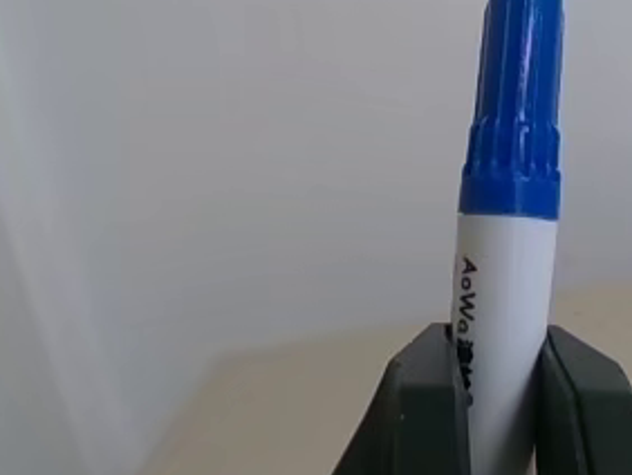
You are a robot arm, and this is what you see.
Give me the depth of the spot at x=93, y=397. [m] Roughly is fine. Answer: 1.05m.
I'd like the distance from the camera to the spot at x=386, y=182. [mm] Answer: 928mm.
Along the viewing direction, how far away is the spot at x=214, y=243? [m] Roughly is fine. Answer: 0.98m.
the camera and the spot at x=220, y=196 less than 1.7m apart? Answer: Yes.
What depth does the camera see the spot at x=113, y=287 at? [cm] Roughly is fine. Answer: 101cm.
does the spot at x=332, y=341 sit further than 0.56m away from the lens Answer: Yes.
